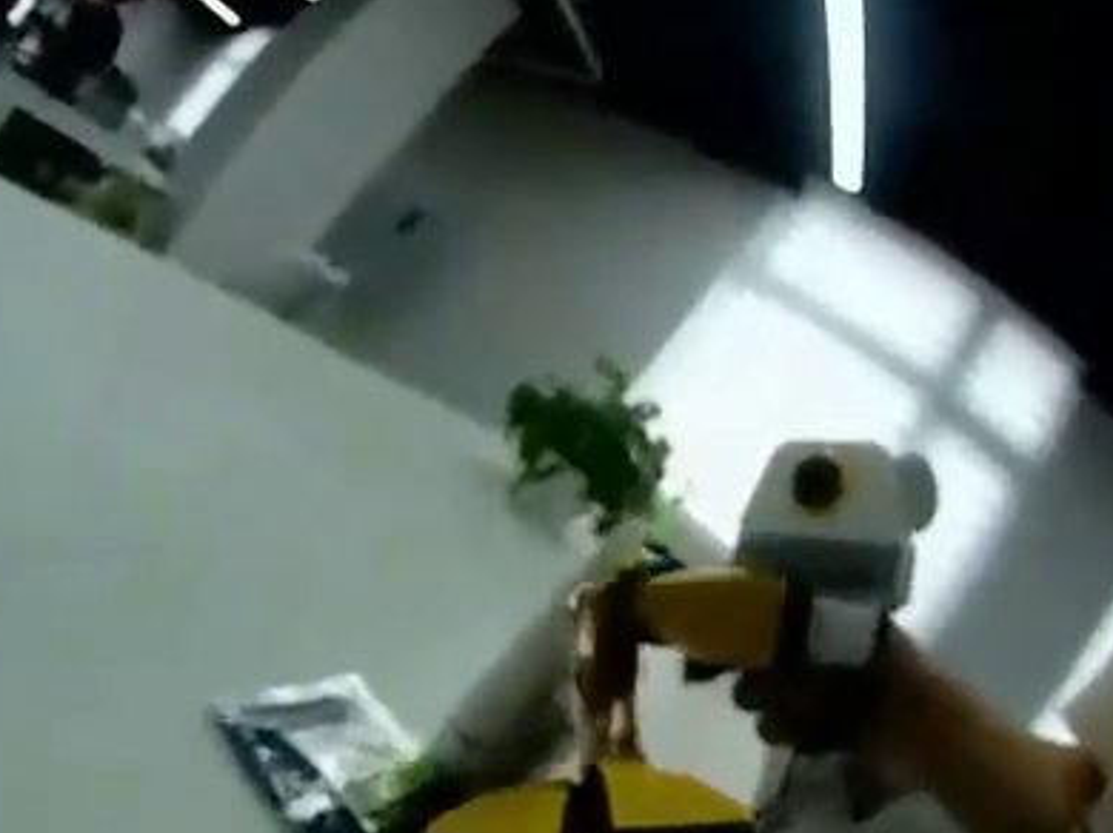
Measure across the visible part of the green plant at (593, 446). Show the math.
Physical size ≈ 28.2 cm
Opposite edges: (519, 469), (651, 430)
Apparent size = √((651 - 519)² + (469 - 430)²) = 138 px
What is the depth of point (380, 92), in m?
2.413
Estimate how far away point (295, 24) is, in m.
2.151
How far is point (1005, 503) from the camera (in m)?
2.132
